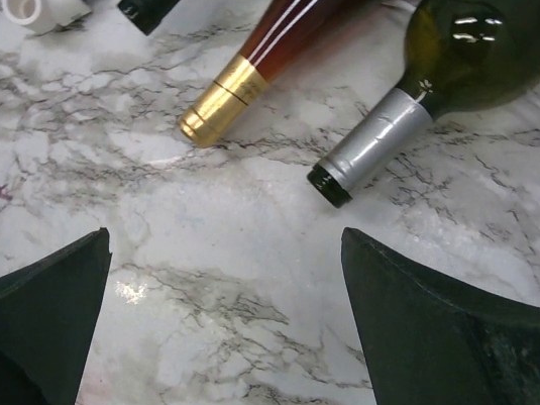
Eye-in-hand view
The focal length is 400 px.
Input: If you number the objects in this photo along a horizontal line so that the white cap at pixel column 48, row 5 gets a larger number than the bottle at pixel column 481, row 38, do you start counting from the right or left?
Output: Right.
Input: To get the white cap at pixel column 48, row 5 more centred, should the arm rotate the camera a bit right?
Output: No.
Input: I want a half-size crop that excludes the bottle at pixel column 481, row 38. Which half do I discard, right or left?
Output: Right.
Input: A laser rangefinder at the camera fires one pulse that strikes both the white cap at pixel column 48, row 5 and the bottle at pixel column 481, row 38. Does the reflection off the white cap at pixel column 48, row 5 come back later?
Output: Yes.
